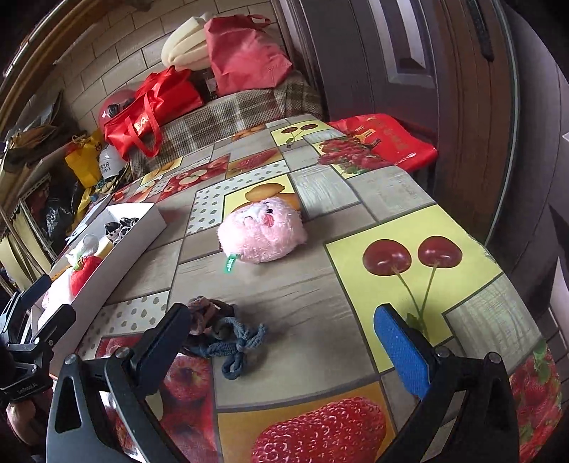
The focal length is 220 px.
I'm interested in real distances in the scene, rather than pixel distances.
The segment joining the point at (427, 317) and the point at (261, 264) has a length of 141 millimetres.
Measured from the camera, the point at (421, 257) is 148 millimetres away.
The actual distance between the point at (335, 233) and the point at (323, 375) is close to 123 millimetres.
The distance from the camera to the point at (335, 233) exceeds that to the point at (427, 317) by 83 millimetres.
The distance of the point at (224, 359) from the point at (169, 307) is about 86 millimetres.
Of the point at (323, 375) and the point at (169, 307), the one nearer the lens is the point at (323, 375).
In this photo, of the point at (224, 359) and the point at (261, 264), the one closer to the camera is the point at (224, 359).
